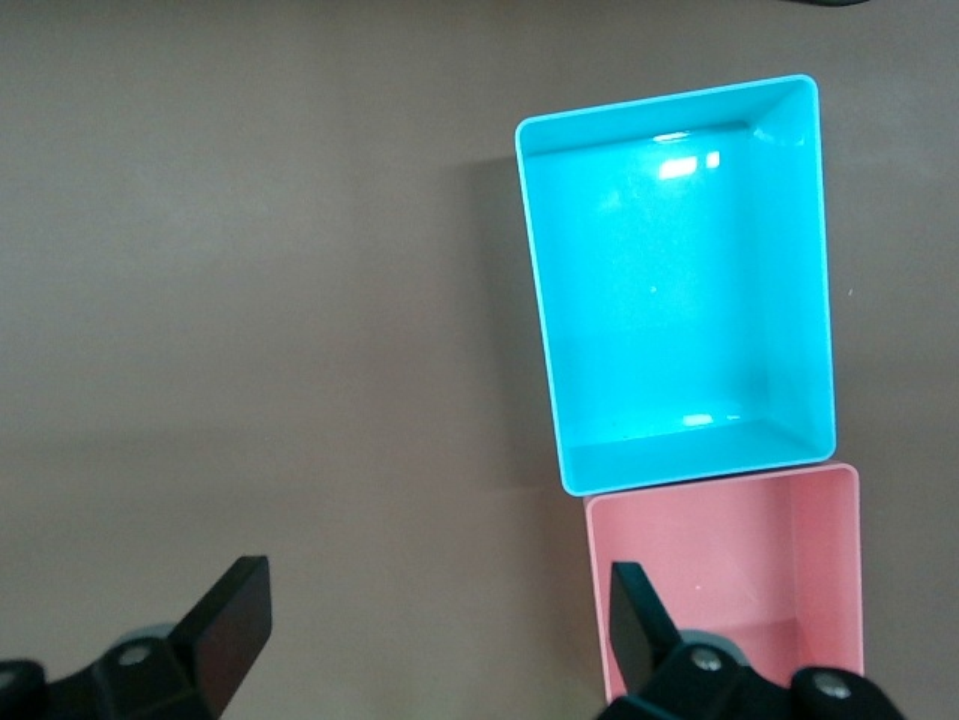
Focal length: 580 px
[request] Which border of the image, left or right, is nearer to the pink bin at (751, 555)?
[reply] right
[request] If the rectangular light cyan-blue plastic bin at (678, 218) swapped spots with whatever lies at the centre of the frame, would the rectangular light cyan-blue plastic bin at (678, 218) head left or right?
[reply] left
